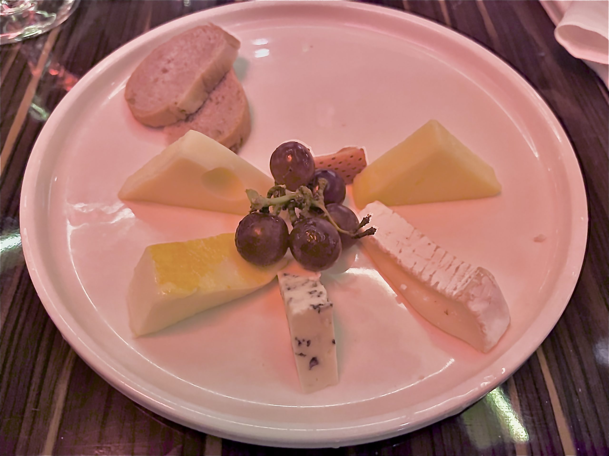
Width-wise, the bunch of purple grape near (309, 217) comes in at 49 millimeters.
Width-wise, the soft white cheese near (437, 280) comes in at 28 millimeters.
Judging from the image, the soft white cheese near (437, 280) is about 79 millimeters long.
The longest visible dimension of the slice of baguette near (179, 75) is 68 millimeters.
